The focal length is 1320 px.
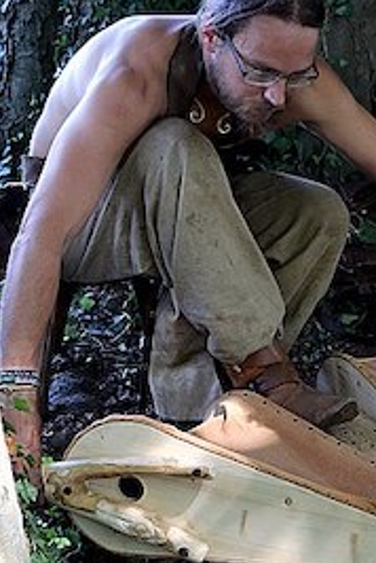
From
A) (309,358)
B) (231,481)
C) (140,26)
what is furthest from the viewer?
(309,358)

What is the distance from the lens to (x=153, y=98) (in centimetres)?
337

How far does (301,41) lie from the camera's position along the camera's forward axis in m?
3.21

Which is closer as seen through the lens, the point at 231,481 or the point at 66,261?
the point at 231,481

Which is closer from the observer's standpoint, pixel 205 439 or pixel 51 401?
pixel 205 439

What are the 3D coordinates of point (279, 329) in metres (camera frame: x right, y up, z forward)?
(0.24, -0.12, 3.45)

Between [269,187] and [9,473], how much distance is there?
71.2 inches

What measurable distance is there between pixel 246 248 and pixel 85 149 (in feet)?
1.58

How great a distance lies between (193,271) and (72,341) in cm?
119

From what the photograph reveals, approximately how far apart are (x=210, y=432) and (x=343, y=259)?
60.7 inches

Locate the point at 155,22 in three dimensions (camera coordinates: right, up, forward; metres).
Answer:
(-0.08, 0.66, 3.47)

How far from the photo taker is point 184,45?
11.1 ft

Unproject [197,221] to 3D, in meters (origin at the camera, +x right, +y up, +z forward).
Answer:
(0.02, 0.15, 3.33)

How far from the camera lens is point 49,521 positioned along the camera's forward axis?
317cm

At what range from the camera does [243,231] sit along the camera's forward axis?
338 cm

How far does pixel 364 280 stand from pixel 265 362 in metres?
1.12

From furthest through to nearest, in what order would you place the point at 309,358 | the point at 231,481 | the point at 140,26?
the point at 309,358 > the point at 140,26 > the point at 231,481

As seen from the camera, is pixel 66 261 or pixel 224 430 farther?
pixel 66 261

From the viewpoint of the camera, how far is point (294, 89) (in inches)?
142

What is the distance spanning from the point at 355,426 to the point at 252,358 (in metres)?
0.32

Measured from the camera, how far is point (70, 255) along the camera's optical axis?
360 cm

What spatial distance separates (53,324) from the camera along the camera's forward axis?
361cm

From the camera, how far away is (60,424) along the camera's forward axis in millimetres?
3904
